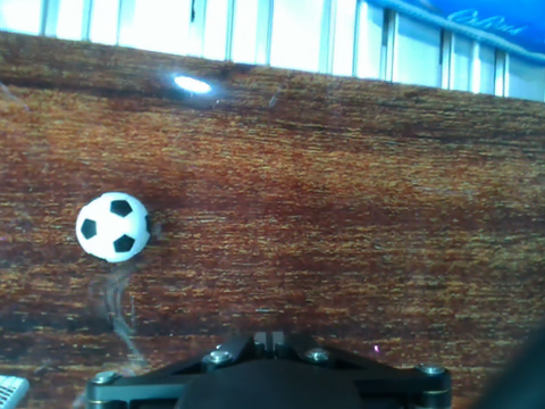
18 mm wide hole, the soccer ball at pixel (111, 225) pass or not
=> No
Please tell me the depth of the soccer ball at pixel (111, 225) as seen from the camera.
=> Approx. 246 mm
